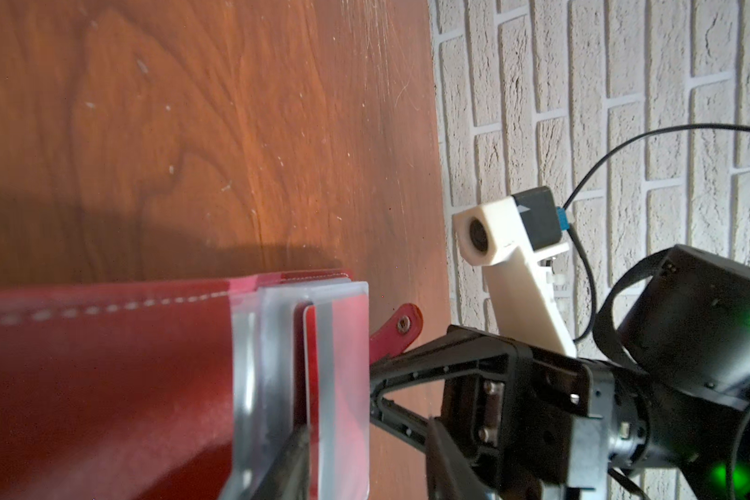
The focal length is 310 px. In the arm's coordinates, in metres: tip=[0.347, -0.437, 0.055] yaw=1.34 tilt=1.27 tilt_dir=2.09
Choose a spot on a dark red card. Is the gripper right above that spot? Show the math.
Dark red card: at (312, 365)
Spot straight below the gripper: (321, 435)
Gap right in the picture: about -0.009 m
Gap up in the picture: about 0.021 m
Picture right, in the arm's axes = (cos(yaw), sin(yaw)) = (cos(1.34), sin(1.34)) = (0.229, 0.973)
Picture up, in the arm's axes = (-sin(yaw), cos(yaw)) = (-0.973, 0.229)
Move = gap right * picture right + gap up * picture up = -0.009 * (0.229, 0.973) + 0.021 * (-0.973, 0.229) = (-0.022, -0.004) m
Target = tip + move = (0.347, -0.437) + (-0.022, -0.004) = (0.325, -0.441) m
Length of the move = sqrt((-0.022)^2 + (-0.004)^2) = 0.022 m
Lined up (within 0.02 m)? 0.022 >= 0.02, so no
